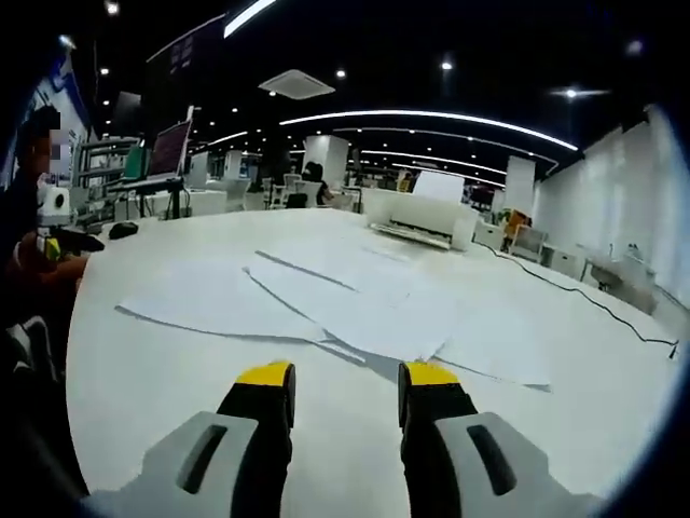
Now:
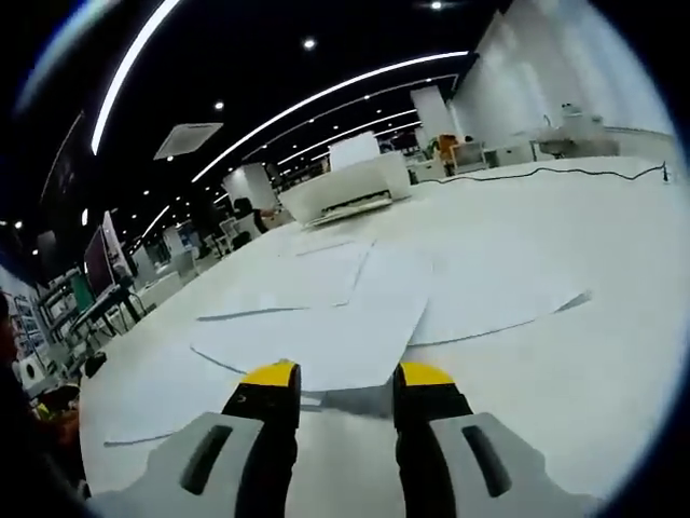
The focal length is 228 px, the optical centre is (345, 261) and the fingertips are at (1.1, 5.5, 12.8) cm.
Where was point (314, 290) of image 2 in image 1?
[370, 284]
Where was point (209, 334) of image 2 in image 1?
[265, 268]
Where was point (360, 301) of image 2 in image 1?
[403, 310]
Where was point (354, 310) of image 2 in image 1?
[396, 314]
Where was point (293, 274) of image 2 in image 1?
[354, 262]
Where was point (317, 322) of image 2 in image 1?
[368, 308]
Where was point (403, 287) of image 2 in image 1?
[437, 319]
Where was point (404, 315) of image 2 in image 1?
[430, 336]
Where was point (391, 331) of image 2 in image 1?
[417, 341]
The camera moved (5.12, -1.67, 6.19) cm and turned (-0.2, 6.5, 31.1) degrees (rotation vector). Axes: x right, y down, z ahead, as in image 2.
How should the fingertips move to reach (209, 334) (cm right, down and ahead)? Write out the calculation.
Same point in image 1: (265, 268)
Lens distortion: too large to triangulate
Depth ~ 26.0 cm
Right of the camera ~ -18.6 cm
Down from the camera ~ 9.9 cm
Offset = (right, down, depth) - fingertips = (-18.6, 9.9, 26.0) - (1.1, 5.5, 12.8) = (-19.7, 4.4, 13.2) cm
Between the fingers? no
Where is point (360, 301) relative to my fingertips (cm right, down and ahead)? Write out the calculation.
Same point in image 1: (403, 310)
Lens distortion: too large to triangulate
Depth ~ 21.6 cm
Right of the camera = (x - centre x) * depth / focal length = (360 - 345) * 21.6 / 228 = 1.4 cm
Down from the camera = (y - centre y) * depth / focal length = (301 - 261) * 21.6 / 228 = 3.8 cm
Offset = (right, down, depth) - fingertips = (1.4, 3.8, 21.6) - (1.1, 5.5, 12.8) = (0.3, -1.7, 8.8) cm
Between the fingers? no
